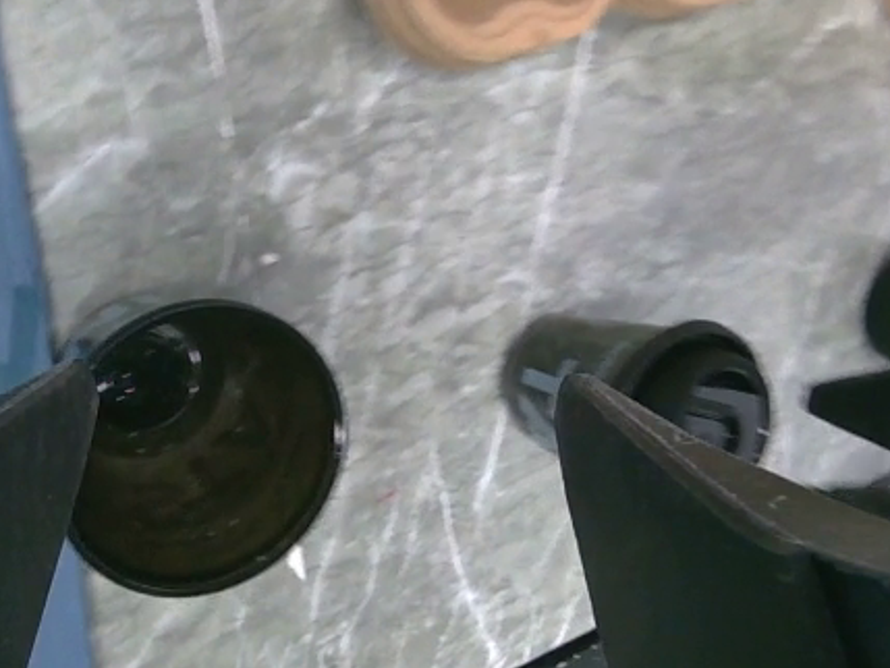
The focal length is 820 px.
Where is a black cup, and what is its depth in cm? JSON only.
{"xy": [691, 370], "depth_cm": 31.7}
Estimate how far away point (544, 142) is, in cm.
40.0
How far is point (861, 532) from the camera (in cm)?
7.9
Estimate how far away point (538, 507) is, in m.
0.435
